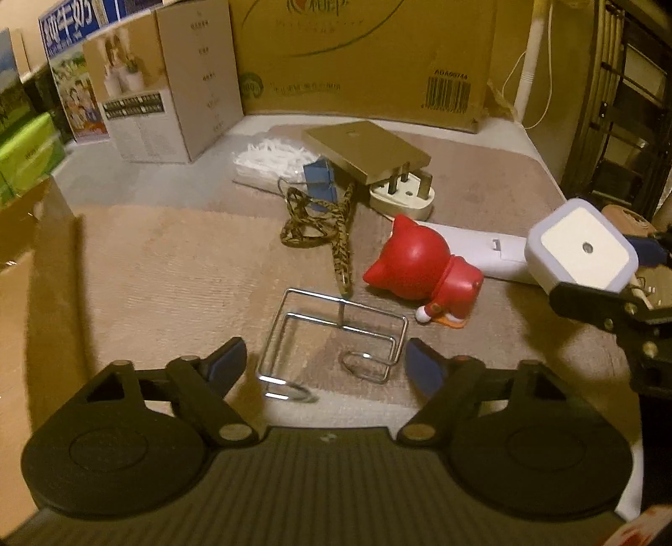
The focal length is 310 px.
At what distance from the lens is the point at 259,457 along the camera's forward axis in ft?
0.174

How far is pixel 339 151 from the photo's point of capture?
243 mm

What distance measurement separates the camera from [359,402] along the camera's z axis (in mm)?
155

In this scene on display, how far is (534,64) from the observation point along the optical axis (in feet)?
1.812

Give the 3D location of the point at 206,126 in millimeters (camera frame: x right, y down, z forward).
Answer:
(-141, -163, 319)

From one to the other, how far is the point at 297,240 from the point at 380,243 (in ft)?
0.197

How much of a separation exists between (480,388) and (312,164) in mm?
198

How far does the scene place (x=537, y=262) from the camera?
0.143 m

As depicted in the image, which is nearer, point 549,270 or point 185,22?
point 549,270

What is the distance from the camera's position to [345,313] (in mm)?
191

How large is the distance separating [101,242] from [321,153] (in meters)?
0.218

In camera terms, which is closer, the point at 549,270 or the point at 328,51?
the point at 549,270

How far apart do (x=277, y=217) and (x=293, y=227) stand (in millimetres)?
28

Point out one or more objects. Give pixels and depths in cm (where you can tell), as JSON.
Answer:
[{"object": "white plug", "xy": [403, 195], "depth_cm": 23.7}, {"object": "flat tan box", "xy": [366, 151], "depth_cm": 25.0}, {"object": "wire rack", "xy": [341, 325]}, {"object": "blue binder clip", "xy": [321, 179], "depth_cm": 22.8}, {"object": "patterned lanyard", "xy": [332, 227]}]

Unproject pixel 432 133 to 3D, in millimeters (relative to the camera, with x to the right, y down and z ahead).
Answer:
(129, -165, 349)

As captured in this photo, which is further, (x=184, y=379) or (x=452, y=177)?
(x=452, y=177)

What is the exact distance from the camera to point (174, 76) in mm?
241

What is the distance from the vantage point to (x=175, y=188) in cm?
28.2
